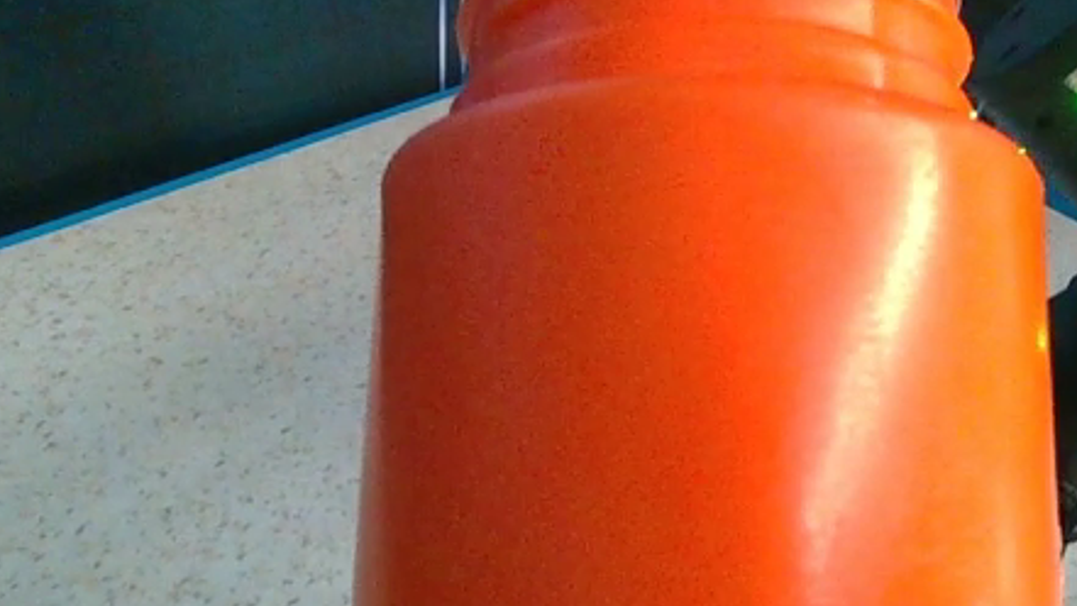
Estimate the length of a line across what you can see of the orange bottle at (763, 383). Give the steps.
Real span ≈ 4.5 cm
Edge pixels: (374, 383), (1048, 383)
Apparent span = 1048 - 374 = 674 px
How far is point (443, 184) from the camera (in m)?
0.059
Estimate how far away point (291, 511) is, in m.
0.375
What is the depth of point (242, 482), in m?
0.381
